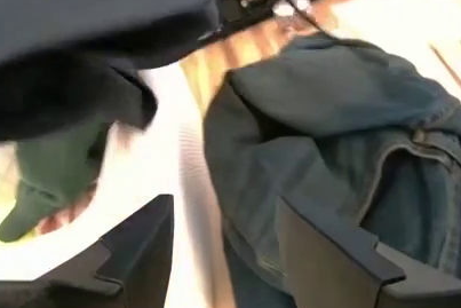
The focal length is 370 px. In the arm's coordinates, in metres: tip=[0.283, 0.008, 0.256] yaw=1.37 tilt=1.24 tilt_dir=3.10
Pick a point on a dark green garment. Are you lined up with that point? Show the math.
Dark green garment: at (56, 168)
Going straight down, the gripper lands: below the image
Error right in the image ≈ -0.191 m
Error up in the image ≈ 0.182 m
Image right, in the arm's axes = (cos(yaw), sin(yaw)) = (cos(1.37), sin(1.37)) = (0.199, 0.980)
Image up, in the arm's axes = (-sin(yaw), cos(yaw)) = (-0.980, 0.199)
Move = error right × image right + error up × image up = -0.191 × (0.199, 0.980) + 0.182 × (-0.980, 0.199) = (-0.216, -0.151) m
New position = tip + move = (0.283, 0.008) + (-0.216, -0.151) = (0.067, -0.143) m
Distance to move = √((-0.216)² + (-0.151)²) = 0.264 m
Lined up (within 0.02 m)? 0.264 ≥ 0.02, so no
